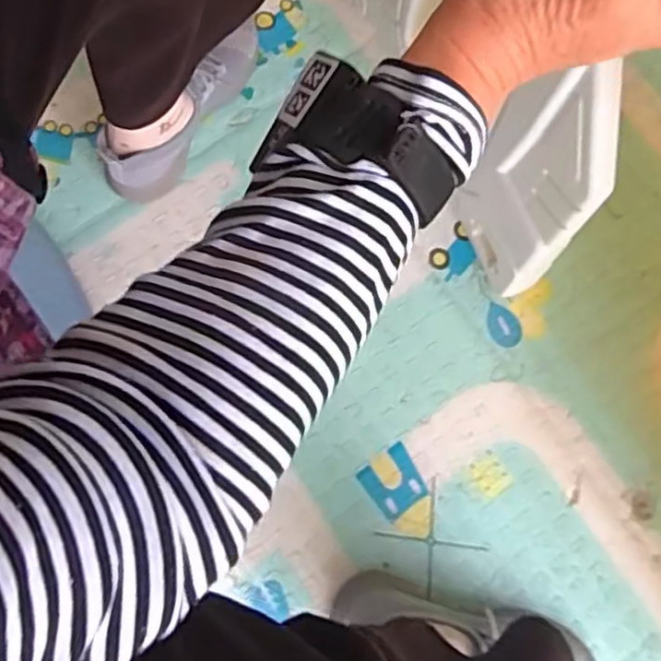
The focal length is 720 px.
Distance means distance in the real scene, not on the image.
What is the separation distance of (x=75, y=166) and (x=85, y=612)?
0.610 meters

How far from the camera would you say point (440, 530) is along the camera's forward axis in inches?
28.71

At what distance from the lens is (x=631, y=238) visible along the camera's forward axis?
757 mm

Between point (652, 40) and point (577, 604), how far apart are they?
573 mm

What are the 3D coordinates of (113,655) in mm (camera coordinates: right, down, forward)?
(-66, 93, 242)

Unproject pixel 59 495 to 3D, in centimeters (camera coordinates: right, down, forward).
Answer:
(-7.6, 4.2, 21.3)

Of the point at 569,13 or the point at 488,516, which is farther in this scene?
the point at 488,516

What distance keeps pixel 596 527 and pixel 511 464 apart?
0.094 m

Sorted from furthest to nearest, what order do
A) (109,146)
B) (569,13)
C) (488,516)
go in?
1. (488,516)
2. (109,146)
3. (569,13)

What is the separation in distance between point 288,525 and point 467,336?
0.250 m

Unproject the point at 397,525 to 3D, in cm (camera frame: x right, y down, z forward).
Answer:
(6.2, 16.9, 72.5)

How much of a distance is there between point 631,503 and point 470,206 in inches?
12.46

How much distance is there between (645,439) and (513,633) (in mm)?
262

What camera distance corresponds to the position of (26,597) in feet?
0.655

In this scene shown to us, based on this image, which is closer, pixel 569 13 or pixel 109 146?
pixel 569 13

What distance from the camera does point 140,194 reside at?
0.718m

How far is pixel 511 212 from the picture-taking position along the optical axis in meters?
0.615

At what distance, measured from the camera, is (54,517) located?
21.0 centimetres

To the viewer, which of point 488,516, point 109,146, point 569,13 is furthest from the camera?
point 488,516

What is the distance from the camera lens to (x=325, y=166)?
0.914 ft

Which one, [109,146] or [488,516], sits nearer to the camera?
[109,146]

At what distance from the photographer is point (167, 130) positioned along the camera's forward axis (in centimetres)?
65.7

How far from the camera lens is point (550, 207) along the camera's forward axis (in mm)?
541
